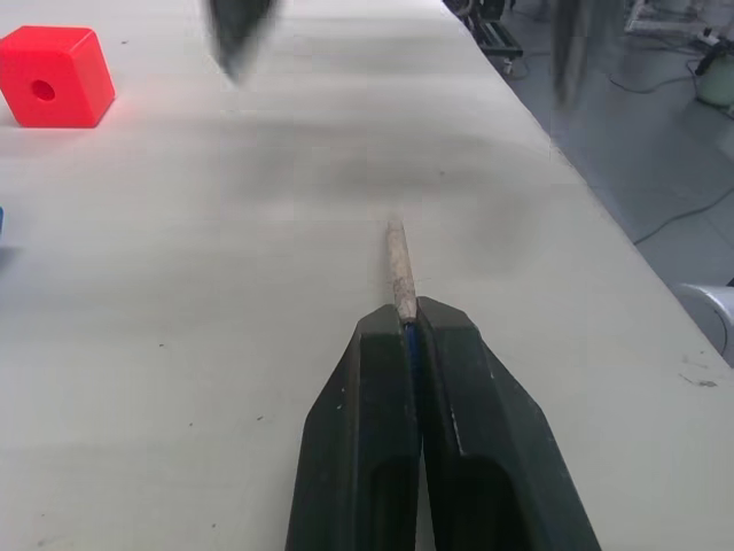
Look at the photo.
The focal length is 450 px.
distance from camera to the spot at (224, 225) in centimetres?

13.9 cm

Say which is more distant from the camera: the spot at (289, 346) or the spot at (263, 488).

the spot at (289, 346)

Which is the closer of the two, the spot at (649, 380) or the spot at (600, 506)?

the spot at (600, 506)

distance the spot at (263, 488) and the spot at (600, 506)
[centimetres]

6.4 cm

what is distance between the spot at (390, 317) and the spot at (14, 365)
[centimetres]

8.5 cm

